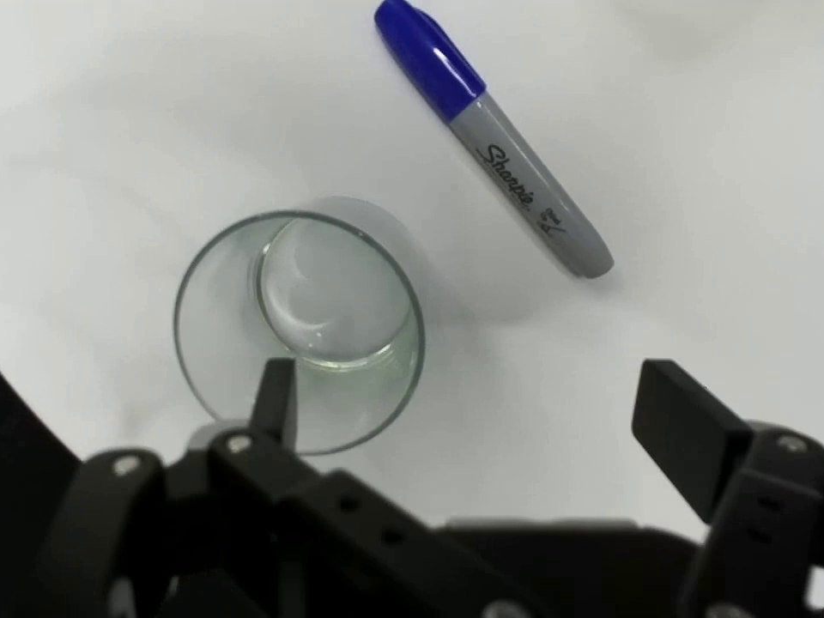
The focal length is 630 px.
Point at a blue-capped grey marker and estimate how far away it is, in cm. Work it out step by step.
Pixel: (494, 142)
Edges: (471, 155), (511, 123)
Size in pixels = √((511 − 471)² + (155 − 123)²) = 51 px
True size ≈ 1.9 cm
Depth = focal length × true size / size in pixels = 630 × 1.9 / 51 = 23.5 cm
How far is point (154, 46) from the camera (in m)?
0.268
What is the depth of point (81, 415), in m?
0.316
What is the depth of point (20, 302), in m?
0.304
